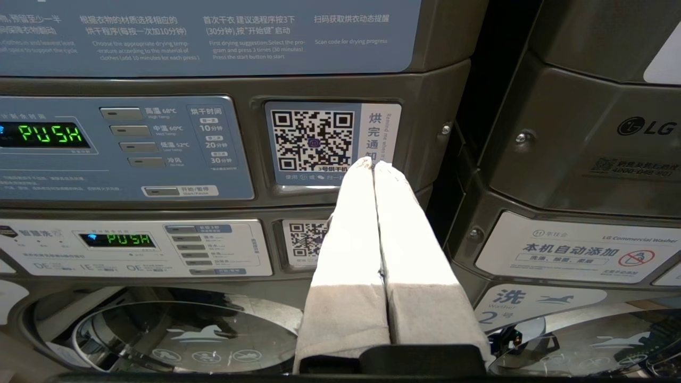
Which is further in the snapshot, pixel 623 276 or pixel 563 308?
pixel 563 308

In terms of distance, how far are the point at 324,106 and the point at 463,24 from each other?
0.10 meters

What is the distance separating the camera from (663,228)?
33.9 centimetres

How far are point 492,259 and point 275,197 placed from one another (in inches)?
10.30

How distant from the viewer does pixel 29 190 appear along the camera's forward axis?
297 millimetres

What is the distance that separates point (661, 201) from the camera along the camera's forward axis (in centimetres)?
31.1

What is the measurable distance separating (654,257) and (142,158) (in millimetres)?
513

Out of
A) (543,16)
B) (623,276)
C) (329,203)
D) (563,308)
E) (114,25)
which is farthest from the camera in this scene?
(563,308)

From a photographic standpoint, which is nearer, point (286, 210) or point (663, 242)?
point (286, 210)

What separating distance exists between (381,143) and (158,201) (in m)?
0.20

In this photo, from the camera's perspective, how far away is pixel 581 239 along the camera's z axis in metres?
0.36

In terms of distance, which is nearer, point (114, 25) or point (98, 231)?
point (114, 25)

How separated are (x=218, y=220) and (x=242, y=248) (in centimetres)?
4.8

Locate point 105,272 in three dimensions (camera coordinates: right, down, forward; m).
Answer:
(-0.270, 0.089, 0.396)

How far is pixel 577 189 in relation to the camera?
0.31 metres

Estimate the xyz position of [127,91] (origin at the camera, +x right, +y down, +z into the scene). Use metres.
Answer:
(-0.142, -0.068, 0.231)

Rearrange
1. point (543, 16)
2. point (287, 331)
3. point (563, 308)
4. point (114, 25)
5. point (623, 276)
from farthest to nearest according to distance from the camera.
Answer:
point (287, 331) > point (563, 308) > point (623, 276) > point (543, 16) > point (114, 25)

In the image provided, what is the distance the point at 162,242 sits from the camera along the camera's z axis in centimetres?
35.6

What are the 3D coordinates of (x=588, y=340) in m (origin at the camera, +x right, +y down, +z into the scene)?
(0.425, 0.252, 0.599)

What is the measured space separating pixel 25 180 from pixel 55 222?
0.197ft

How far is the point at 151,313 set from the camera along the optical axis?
0.55 meters

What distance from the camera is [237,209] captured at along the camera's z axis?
323mm

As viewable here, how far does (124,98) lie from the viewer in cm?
23.3
